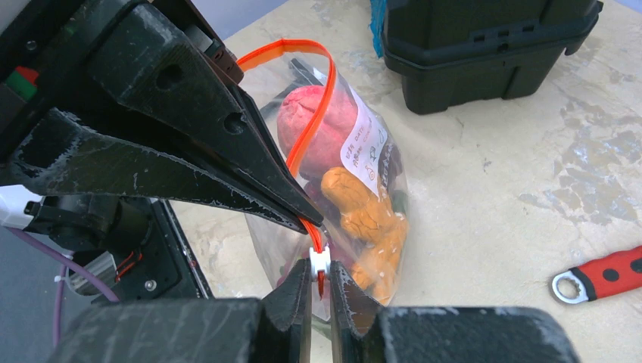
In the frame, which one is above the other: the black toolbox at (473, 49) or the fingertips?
The black toolbox at (473, 49)
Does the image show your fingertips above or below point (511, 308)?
Above
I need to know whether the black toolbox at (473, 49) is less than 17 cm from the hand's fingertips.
No
